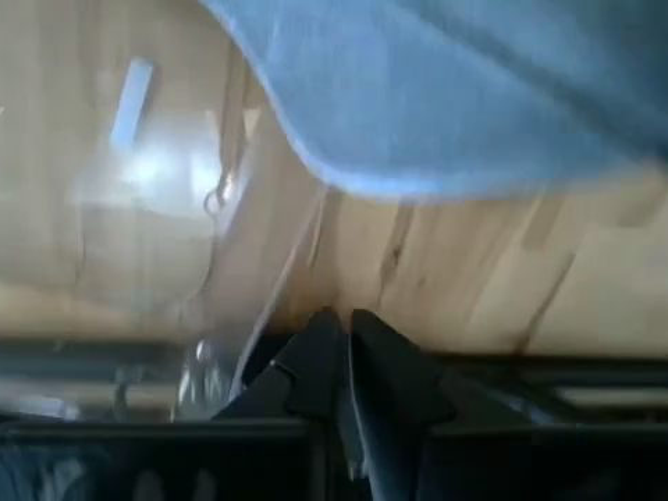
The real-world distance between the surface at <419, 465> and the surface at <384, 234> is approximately 0.20 meters.
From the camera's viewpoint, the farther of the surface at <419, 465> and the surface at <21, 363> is the surface at <21, 363>.
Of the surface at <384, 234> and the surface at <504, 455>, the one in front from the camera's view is the surface at <504, 455>.
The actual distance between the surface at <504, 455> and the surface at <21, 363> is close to 0.28 meters.
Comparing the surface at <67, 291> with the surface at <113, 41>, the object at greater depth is the surface at <67, 291>.
